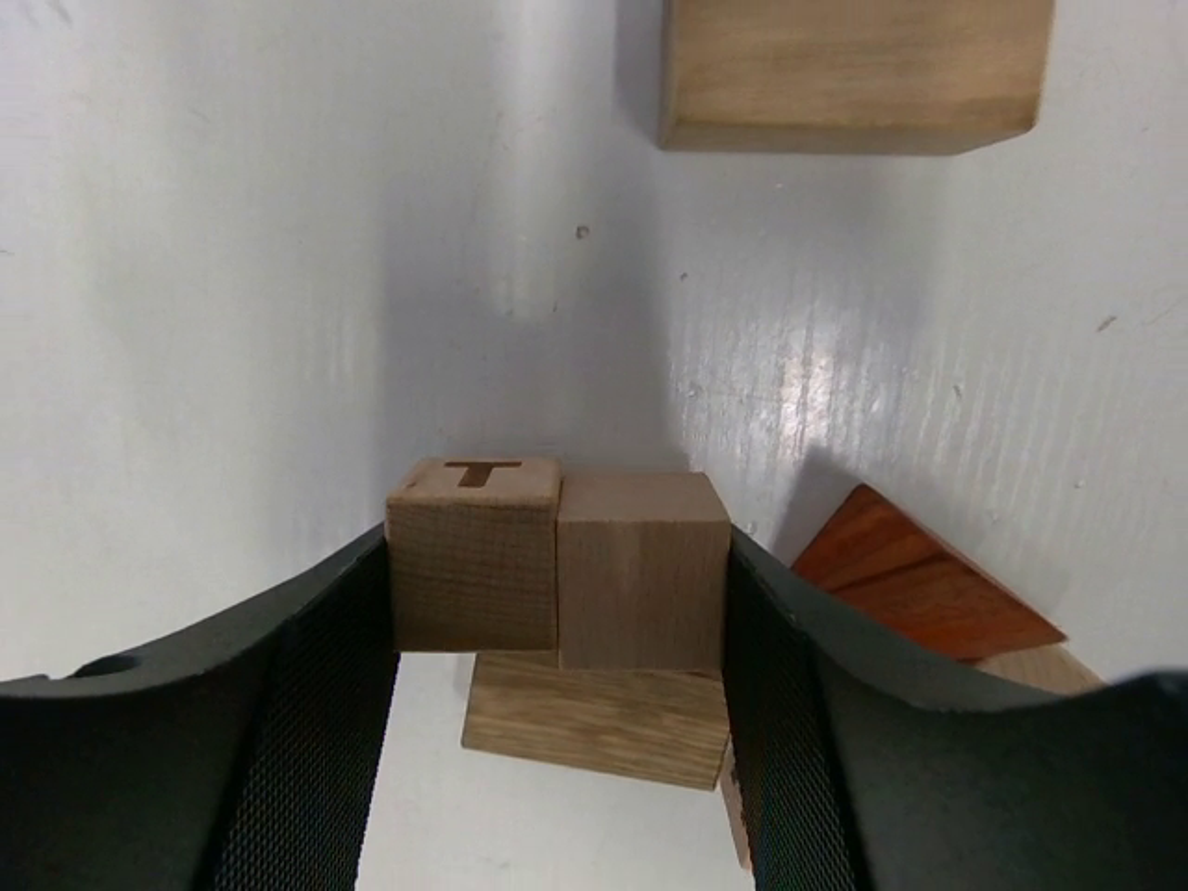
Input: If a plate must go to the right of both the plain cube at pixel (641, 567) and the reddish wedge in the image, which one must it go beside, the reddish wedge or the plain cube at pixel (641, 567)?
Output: The reddish wedge.
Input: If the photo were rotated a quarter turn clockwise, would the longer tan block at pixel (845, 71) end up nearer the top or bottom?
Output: Bottom.
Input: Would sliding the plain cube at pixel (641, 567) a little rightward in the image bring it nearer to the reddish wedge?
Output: Yes.
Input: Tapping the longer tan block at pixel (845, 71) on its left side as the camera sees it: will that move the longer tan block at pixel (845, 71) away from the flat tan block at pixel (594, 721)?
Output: Yes.
